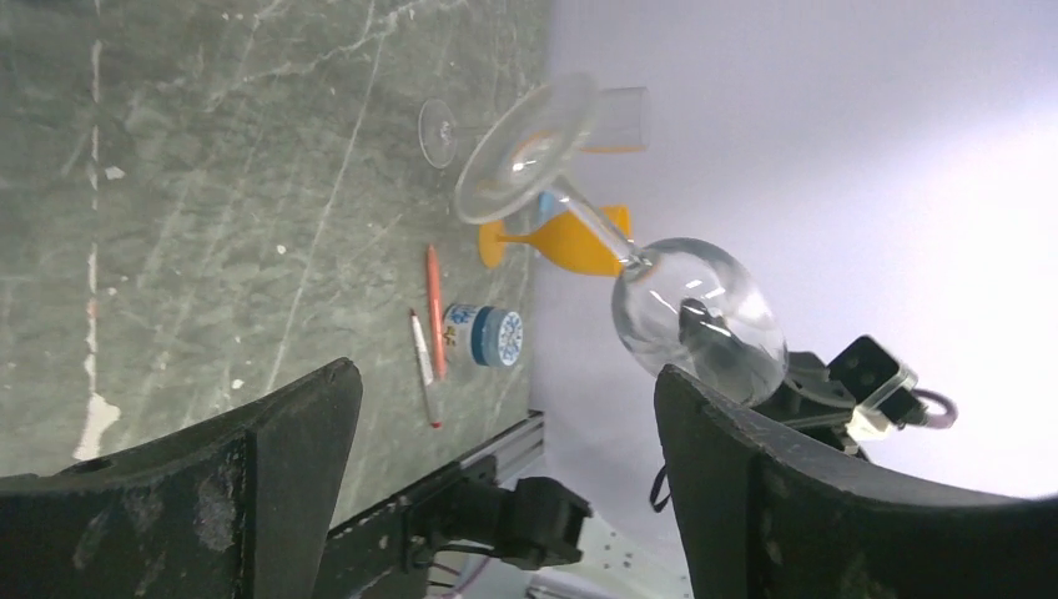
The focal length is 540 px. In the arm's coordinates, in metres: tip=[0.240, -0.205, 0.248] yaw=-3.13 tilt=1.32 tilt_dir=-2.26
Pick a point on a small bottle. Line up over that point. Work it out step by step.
Small bottle: pixel (483, 327)
Going straight down, the gripper lands at: (14, 326)
Error right in the picture ≈ 0.361 m
Error up in the picture ≈ -0.029 m
Picture right, in the arm's axes = (cos(yaw), sin(yaw)) = (cos(-3.13), sin(-3.13)) = (-1.000, -0.012)
Picture up, in the arm's axes = (-sin(yaw), cos(yaw)) = (0.012, -1.000)
Move = error right × picture right + error up × picture up = 0.361 × (-1.000, -0.012) + (-0.029) × (0.012, -1.000) = (-0.361, 0.025) m
Goal = tip + move = (0.240, -0.205) + (-0.361, 0.025) = (-0.121, -0.180) m
Distance to move = √((-0.361)² + 0.025²) = 0.362 m
Lined up already (within 0.02 m)? 0.362 ≥ 0.02, so no
